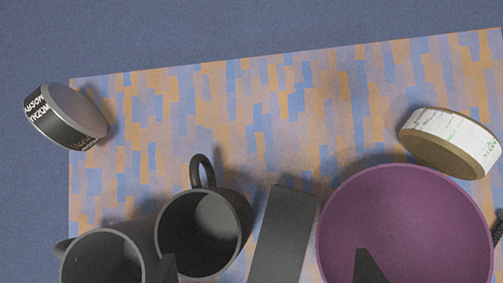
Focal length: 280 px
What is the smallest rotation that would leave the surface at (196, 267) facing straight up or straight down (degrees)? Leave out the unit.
89
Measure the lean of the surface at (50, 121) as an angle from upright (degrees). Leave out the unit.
63
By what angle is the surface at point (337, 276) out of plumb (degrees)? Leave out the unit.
30
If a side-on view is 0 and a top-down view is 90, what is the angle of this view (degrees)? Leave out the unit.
78
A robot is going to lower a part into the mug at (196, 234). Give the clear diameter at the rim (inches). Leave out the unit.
3.0
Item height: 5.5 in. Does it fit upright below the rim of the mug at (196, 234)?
No.
